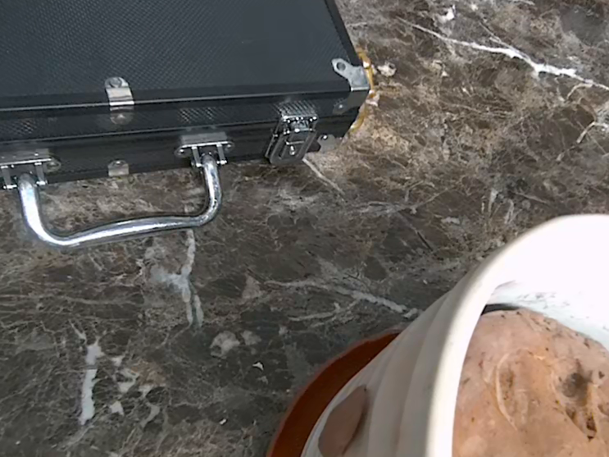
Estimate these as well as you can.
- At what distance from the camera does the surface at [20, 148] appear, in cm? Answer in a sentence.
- From where the picture was taken, the surface at [20, 148] is about 29.7 centimeters away.
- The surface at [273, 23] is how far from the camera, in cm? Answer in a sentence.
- From the lens, the surface at [273, 23] is about 35.3 centimeters away.
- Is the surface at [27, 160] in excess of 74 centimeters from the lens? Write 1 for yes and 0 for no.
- 0
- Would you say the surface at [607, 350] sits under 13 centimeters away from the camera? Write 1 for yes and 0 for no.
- 0
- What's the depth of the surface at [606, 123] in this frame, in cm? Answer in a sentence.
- The camera is separated from the surface at [606, 123] by 52.5 centimeters.
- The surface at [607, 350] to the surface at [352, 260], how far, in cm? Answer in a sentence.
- The surface at [607, 350] and the surface at [352, 260] are 16.9 centimeters apart.
